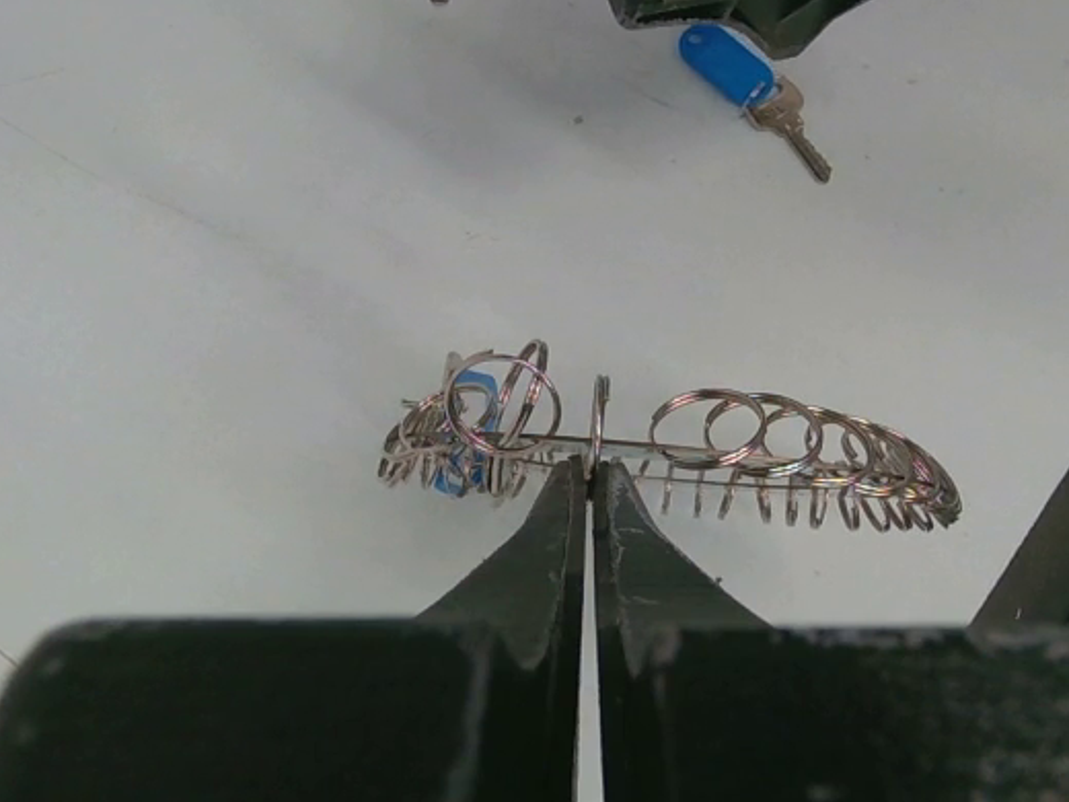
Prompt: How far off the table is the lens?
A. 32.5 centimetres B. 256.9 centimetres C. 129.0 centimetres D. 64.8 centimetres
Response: A. 32.5 centimetres

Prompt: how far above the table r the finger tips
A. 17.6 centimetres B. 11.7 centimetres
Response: A. 17.6 centimetres

